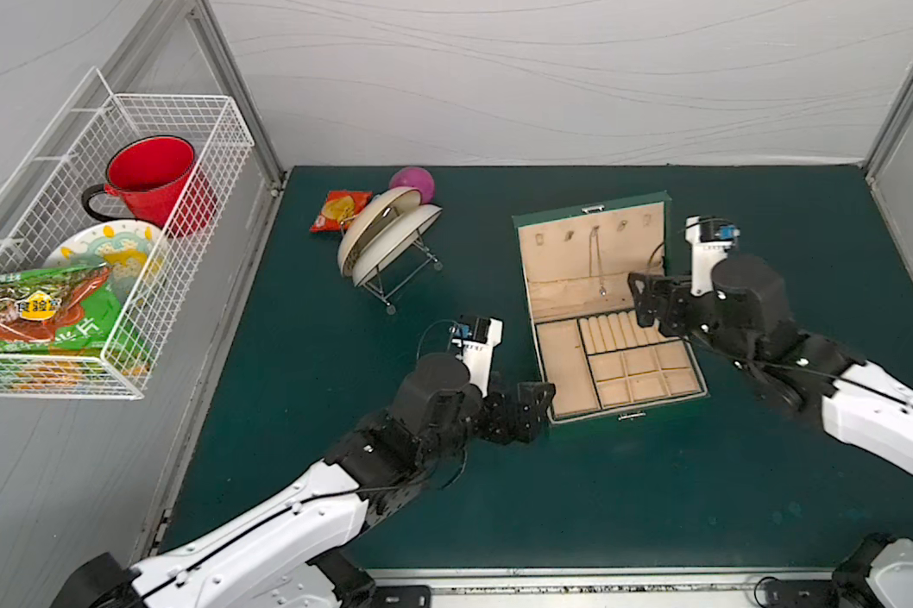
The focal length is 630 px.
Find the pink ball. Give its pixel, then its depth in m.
(417, 178), 1.145 m
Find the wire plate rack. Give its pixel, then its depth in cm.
(419, 254), 107.8 cm
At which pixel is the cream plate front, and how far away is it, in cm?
(416, 225), 91.6 cm
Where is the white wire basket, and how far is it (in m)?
(156, 176), 0.681 m
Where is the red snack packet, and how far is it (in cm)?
(339, 208), 114.8 cm
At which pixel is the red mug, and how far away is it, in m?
(159, 181), 0.664 m
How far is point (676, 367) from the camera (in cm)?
92.0
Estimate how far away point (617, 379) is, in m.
0.896
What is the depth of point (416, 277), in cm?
105.1
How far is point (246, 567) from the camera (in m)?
0.479
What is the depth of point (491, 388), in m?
0.730
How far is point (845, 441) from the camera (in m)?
0.571
